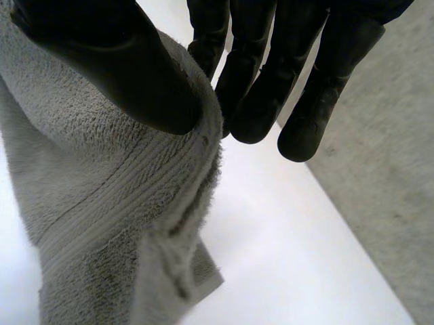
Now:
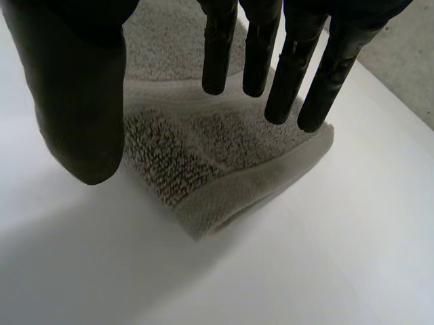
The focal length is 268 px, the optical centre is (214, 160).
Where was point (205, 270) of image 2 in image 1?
out of view
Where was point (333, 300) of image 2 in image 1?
out of view
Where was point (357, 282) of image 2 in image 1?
out of view
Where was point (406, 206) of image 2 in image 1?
out of view
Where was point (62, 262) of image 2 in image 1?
out of view
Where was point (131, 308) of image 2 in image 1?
out of view
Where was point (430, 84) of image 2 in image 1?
[360, 204]
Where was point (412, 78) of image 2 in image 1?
[348, 195]
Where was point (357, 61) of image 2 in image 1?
[308, 169]
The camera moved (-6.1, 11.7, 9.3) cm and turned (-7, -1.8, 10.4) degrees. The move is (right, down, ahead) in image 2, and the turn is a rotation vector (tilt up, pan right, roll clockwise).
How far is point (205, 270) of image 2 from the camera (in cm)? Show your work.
Match in image 1: out of view, so can't triangulate
Depth by eye ≈ 19.4 cm
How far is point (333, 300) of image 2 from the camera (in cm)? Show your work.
Match in image 1: out of view, so can't triangulate
Depth by eye ≈ 22.5 cm
